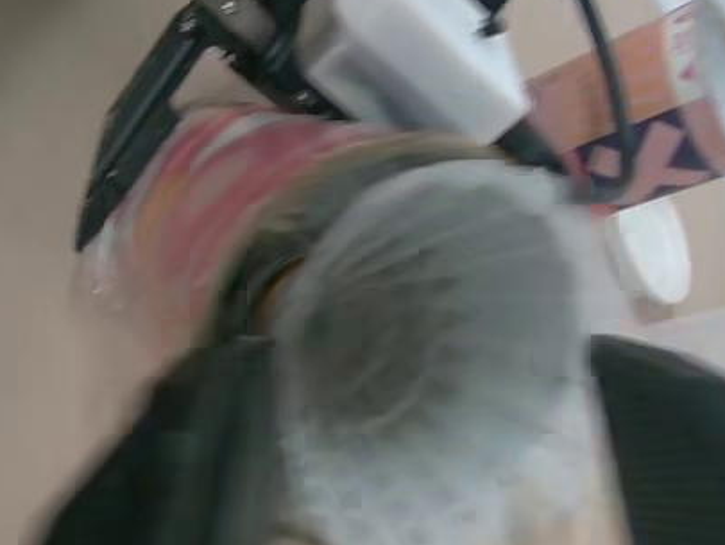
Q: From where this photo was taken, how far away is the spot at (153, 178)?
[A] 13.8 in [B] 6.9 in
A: [B] 6.9 in
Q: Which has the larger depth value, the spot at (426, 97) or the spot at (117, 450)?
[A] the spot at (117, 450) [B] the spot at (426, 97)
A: [B] the spot at (426, 97)
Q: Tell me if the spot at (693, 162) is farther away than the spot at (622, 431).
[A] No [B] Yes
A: [B] Yes
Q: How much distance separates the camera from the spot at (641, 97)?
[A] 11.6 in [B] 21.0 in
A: [A] 11.6 in
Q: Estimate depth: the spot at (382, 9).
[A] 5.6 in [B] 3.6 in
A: [A] 5.6 in
